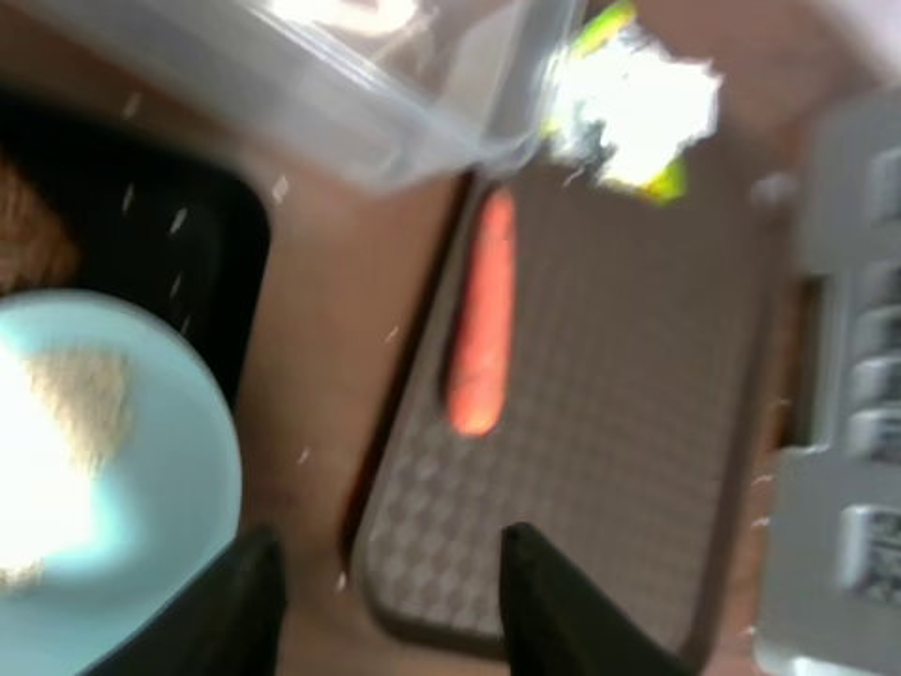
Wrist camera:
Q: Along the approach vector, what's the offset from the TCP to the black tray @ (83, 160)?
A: 7.1 inches
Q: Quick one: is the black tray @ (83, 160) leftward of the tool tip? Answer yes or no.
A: yes
